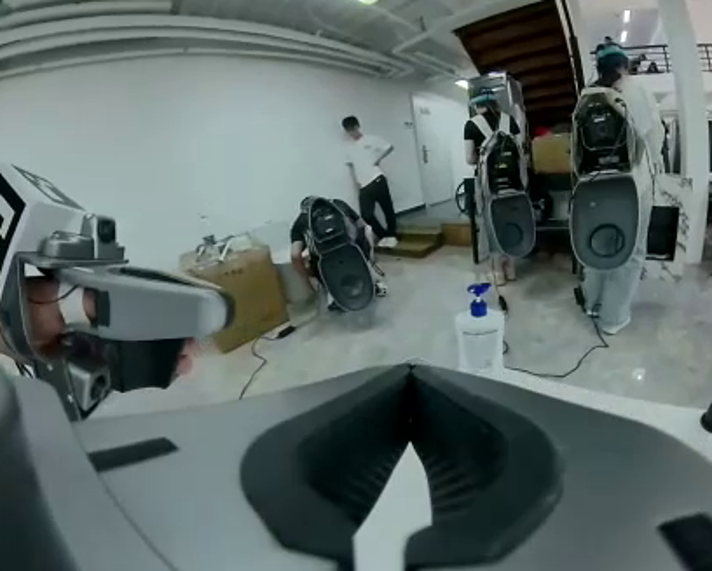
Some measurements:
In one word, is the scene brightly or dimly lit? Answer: Brightly
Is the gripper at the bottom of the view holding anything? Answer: No, it doesn't appear to be holding anything.
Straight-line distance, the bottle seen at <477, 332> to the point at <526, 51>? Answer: 3.79 metres
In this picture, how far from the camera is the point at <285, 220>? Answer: 2.89 metres
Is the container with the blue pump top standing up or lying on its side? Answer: It is standing upright.
